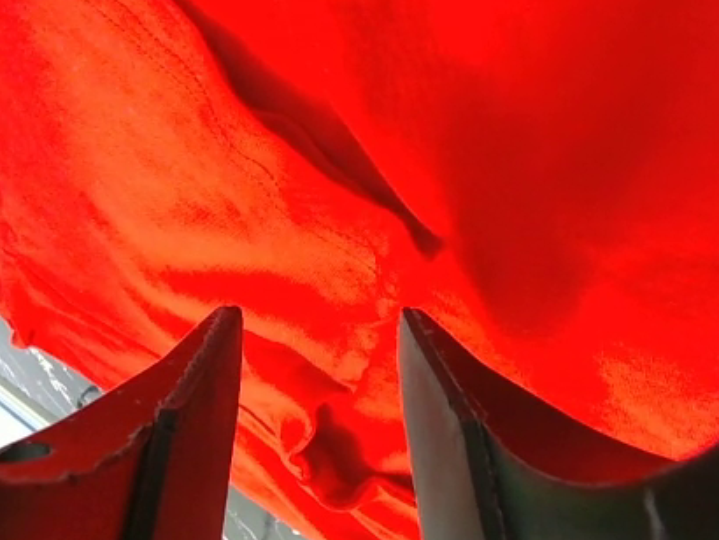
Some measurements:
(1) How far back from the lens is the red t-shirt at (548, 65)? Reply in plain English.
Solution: It's about 0.112 m away.
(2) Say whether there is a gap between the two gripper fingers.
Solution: Yes, there is.
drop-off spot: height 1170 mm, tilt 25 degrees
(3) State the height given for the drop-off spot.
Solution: 1170 mm
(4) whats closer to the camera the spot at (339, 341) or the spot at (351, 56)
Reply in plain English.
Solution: Pretty sure it's the spot at (351, 56).
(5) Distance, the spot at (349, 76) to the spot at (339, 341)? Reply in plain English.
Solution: About 0.087 m.
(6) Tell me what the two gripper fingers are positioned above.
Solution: The gripper fingers are above a piece of red fabric.
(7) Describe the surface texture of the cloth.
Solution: The cloth is soft and wrinkled, with folds and a visible line of stitching.
